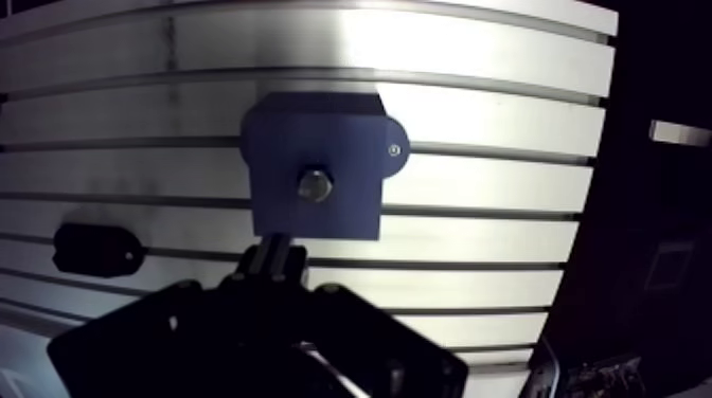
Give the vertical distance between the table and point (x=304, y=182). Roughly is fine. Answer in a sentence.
It's 8 cm up.
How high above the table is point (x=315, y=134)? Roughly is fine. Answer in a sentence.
It's 7 cm up.
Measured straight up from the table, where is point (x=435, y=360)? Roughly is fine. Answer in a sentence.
It's 20 cm up.
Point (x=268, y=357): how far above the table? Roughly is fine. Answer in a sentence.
Its height is 21 cm.
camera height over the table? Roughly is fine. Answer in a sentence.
The camera is at 28 cm.
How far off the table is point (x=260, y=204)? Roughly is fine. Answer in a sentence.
It's 7 cm up.
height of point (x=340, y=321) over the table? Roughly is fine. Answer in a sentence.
Its height is 19 cm.
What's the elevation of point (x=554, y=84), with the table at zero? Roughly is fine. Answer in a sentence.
It's 0 cm up.
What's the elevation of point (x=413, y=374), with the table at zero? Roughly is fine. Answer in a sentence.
It's 21 cm up.
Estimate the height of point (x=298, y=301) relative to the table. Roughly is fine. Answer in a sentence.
Its height is 17 cm.
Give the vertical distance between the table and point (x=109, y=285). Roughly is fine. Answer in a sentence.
Its height is 0 cm.
